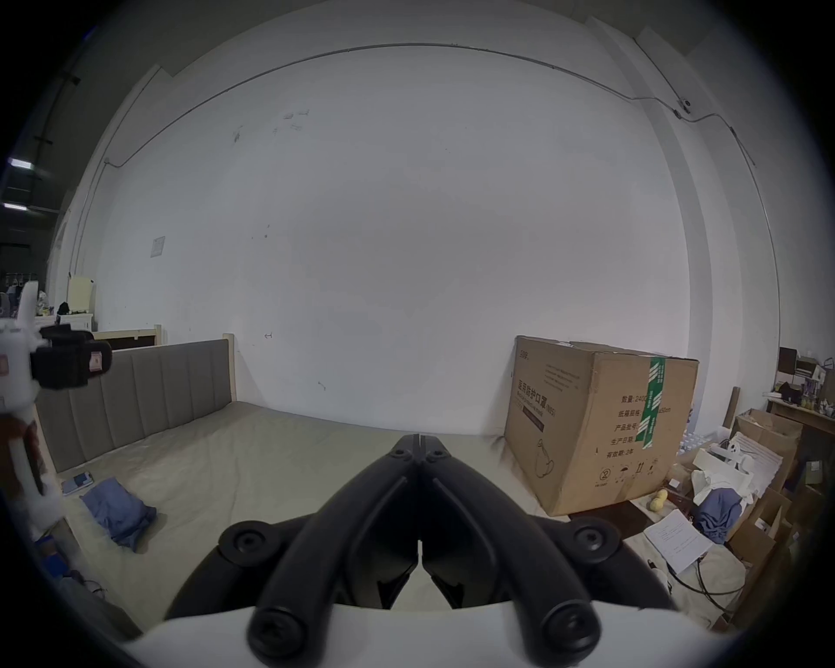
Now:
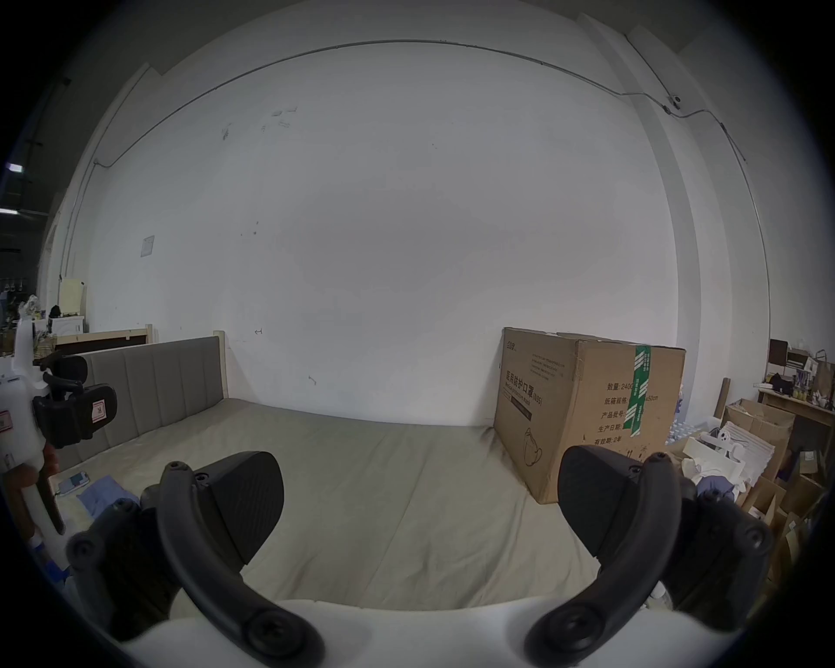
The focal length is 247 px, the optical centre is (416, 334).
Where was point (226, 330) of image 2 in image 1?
[235, 333]
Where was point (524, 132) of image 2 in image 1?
[537, 137]
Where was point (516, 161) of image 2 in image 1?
[529, 167]
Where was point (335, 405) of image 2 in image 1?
[344, 411]
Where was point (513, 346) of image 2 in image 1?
[526, 355]
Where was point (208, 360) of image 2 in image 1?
[217, 363]
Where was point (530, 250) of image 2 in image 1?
[544, 257]
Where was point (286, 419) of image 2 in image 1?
[295, 424]
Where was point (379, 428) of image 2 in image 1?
[389, 435]
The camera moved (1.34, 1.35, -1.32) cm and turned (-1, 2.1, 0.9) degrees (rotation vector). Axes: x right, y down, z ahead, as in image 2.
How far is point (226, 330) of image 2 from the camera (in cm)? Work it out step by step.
In image 1: (235, 333)
Lens distortion: too large to triangulate
Depth ≈ 115.1 cm
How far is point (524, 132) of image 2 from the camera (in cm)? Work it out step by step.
In image 1: (537, 137)
Lens distortion: too large to triangulate
Depth ≈ 105.5 cm
